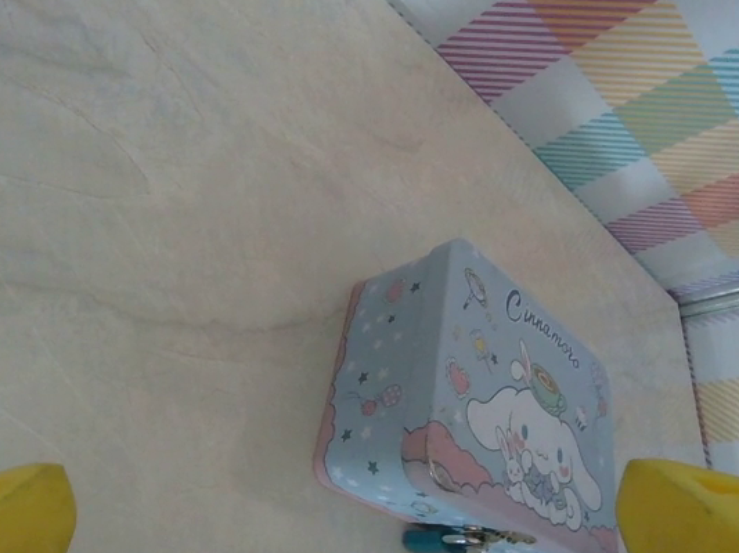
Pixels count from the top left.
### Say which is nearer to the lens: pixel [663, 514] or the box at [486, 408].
Pixel [663, 514] is closer.

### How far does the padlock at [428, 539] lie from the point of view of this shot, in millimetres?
Approximately 289 millimetres.

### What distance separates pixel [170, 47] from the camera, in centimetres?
Pixel [170, 47] sits about 28.3 centimetres away.

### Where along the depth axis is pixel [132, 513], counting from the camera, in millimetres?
Looks like 202 millimetres.

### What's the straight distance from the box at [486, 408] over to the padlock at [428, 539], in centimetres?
Close to 8.7 centimetres.

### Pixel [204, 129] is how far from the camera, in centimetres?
28.3 centimetres, roughly.

